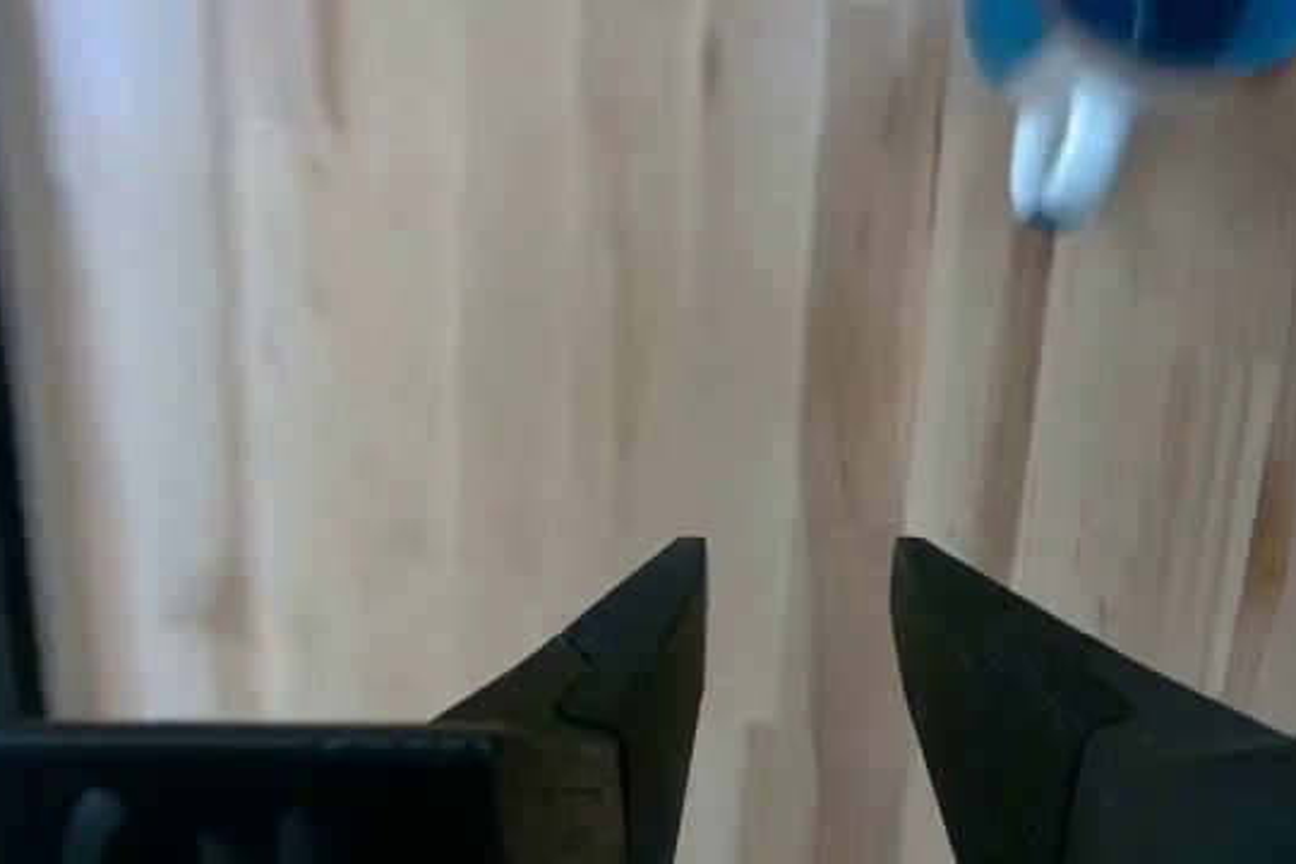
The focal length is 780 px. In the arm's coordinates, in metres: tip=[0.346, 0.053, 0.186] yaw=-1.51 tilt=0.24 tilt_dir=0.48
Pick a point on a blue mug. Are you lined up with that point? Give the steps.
Blue mug: at (1078, 56)
Going straight down, the gripper lands at: (817, 423)
Gap right in the picture: about 0.061 m
Gap up in the picture: about 0.097 m
Picture right, in the arm's axes = (cos(yaw), sin(yaw)) = (cos(-1.51), sin(-1.51)) = (0.061, -0.998)
Picture up, in the arm's axes = (-sin(yaw), cos(yaw)) = (0.998, 0.061)
Move = gap right * picture right + gap up * picture up = 0.061 * (0.061, -0.998) + 0.097 * (0.998, 0.061) = (0.101, -0.055) m
Target = tip + move = (0.346, 0.053) + (0.101, -0.055) = (0.447, -0.002) m
Distance to move = sqrt(0.101^2 + (-0.055)^2) = 0.115 m
Lined up (within 0.02 m)? 0.115 >= 0.02, so no
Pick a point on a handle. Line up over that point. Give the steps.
Handle: at (1074, 130)
Going straight down, the gripper lands at: (817, 423)
Gap right in the picture: about 0.067 m
Gap up in the picture: about 0.086 m
Picture right, in the arm's axes = (cos(yaw), sin(yaw)) = (cos(-1.51), sin(-1.51)) = (0.061, -0.998)
Picture up, in the arm's axes = (-sin(yaw), cos(yaw)) = (0.998, 0.061)
Move = gap right * picture right + gap up * picture up = 0.067 * (0.061, -0.998) + 0.086 * (0.998, 0.061) = (0.090, -0.062) m
Target = tip + move = (0.346, 0.053) + (0.090, -0.062) = (0.436, -0.009) m
Distance to move = sqrt(0.090^2 + (-0.062)^2) = 0.109 m
Lined up to begin with (within 0.02 m)? 0.109 >= 0.02, so no
